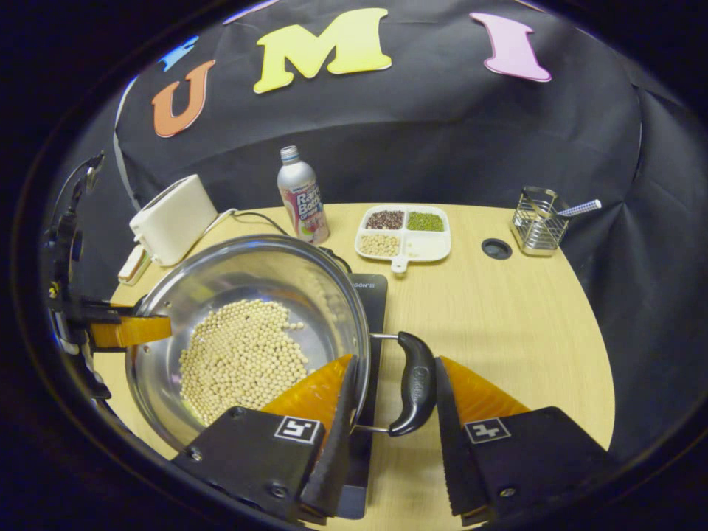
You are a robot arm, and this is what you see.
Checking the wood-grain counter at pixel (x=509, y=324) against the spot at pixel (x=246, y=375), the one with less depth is the spot at pixel (x=246, y=375).
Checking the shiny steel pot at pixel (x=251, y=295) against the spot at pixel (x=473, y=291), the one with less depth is the shiny steel pot at pixel (x=251, y=295).
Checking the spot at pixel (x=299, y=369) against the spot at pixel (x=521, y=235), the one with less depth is the spot at pixel (x=299, y=369).
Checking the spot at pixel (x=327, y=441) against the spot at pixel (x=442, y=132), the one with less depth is the spot at pixel (x=327, y=441).
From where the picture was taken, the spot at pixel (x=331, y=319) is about 19.8 cm away.
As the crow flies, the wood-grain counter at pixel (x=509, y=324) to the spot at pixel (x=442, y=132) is 47.5 cm.
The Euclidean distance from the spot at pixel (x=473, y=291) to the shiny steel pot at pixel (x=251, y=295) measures 27.9 cm.
